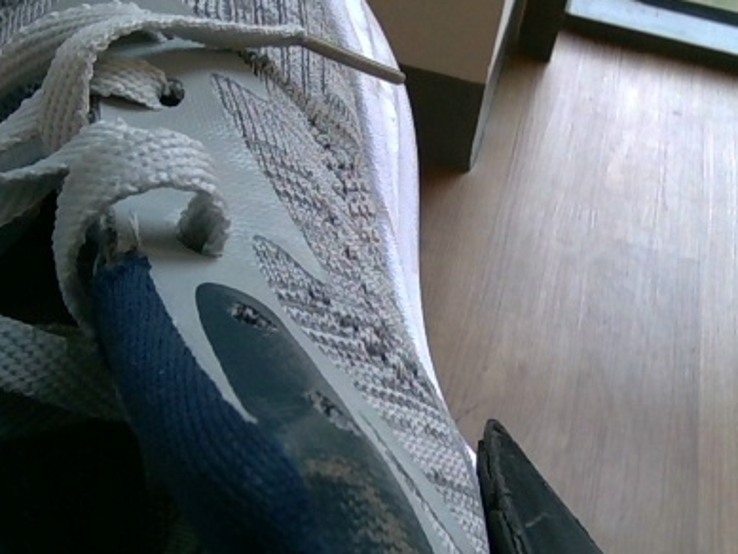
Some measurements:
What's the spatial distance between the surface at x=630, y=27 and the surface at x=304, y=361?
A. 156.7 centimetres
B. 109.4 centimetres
B. 109.4 centimetres

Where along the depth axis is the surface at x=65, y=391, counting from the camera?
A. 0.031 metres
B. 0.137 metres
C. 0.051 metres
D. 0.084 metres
D. 0.084 metres

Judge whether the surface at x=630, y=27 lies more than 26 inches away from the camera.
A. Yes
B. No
A. Yes

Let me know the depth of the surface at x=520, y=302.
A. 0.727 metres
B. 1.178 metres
A. 0.727 metres

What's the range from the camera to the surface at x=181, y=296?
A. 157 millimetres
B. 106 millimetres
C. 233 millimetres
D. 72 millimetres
D. 72 millimetres

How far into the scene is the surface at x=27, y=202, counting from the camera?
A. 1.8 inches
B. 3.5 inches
B. 3.5 inches

